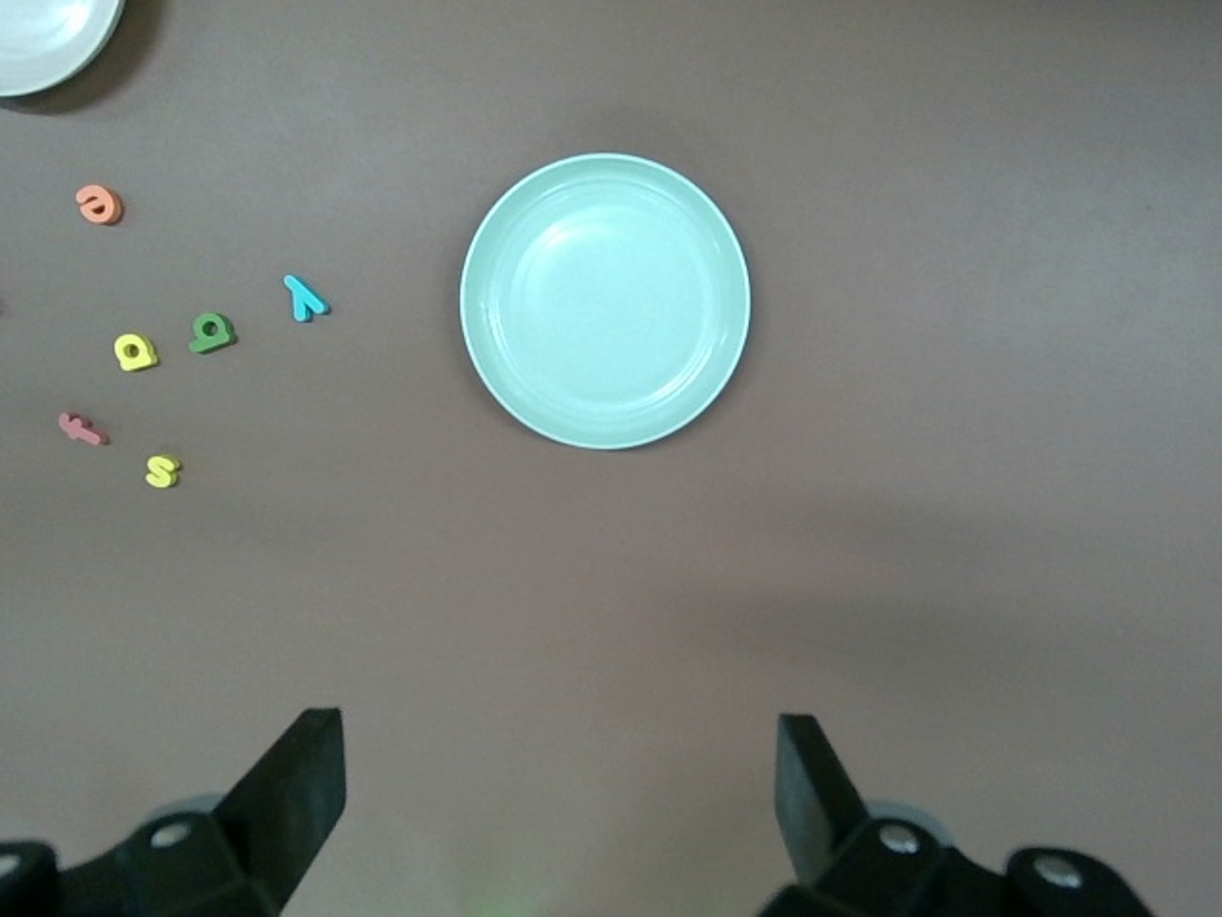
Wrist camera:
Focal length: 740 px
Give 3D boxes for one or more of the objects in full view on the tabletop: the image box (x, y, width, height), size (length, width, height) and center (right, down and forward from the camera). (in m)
1. turquoise plate: [460, 155, 290, 294]; [0.195, 0.194, 0.022]; [-0.004, -0.107, 0.521] m

